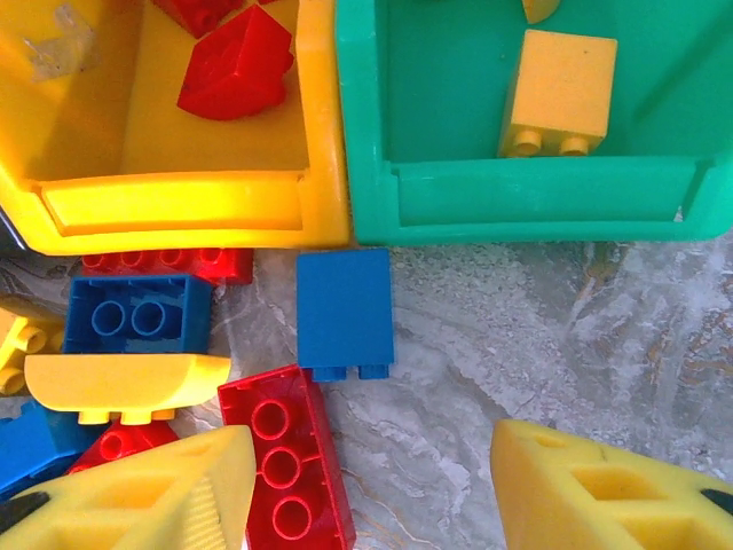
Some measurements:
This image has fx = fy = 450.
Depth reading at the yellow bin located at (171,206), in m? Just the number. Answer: 0.153
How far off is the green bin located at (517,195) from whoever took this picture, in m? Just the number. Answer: 0.140
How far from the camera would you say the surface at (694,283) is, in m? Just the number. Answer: 0.167
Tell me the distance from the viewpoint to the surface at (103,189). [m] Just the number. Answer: 0.150
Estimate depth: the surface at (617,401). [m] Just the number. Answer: 0.162
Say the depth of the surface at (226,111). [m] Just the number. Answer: 0.190
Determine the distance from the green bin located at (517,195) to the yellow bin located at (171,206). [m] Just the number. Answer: 0.115
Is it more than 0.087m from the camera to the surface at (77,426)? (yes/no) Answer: yes
